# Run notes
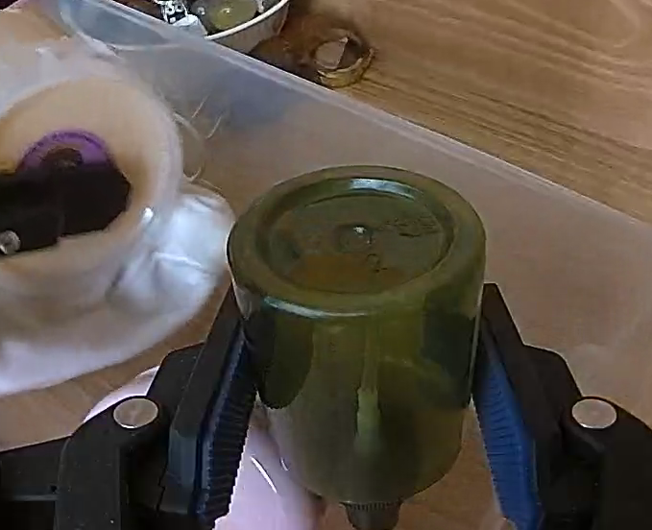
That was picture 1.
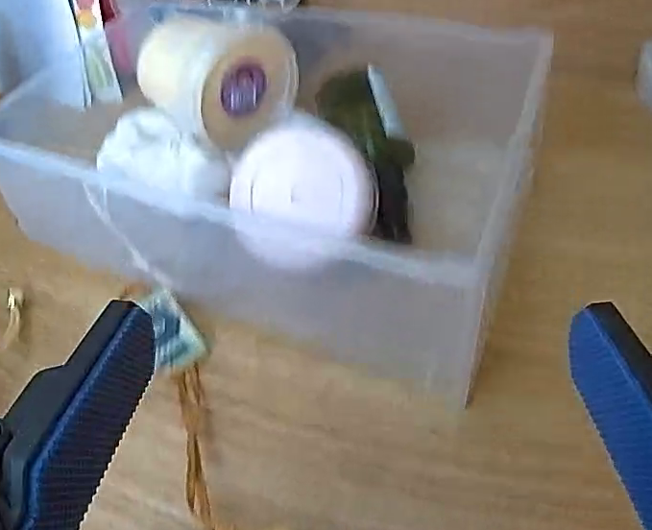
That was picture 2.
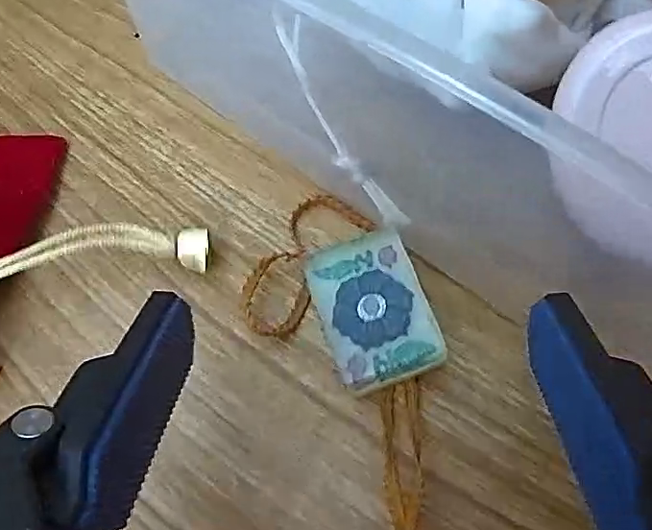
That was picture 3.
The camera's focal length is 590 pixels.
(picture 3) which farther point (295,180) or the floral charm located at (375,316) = Point (295,180)
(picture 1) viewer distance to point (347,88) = 284 millimeters
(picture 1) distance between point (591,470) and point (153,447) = 60 millimeters
